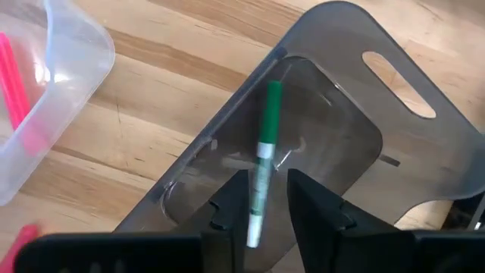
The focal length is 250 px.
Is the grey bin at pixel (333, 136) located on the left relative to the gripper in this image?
no

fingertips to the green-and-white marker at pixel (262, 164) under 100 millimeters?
yes

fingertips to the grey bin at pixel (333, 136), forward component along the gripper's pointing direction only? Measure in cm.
about 9.6 centimeters

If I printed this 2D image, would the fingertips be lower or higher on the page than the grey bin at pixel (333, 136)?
lower

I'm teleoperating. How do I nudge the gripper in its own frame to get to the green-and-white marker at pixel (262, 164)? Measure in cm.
0.2 centimeters to the right, 3.2 centimeters down, 7.6 centimeters forward

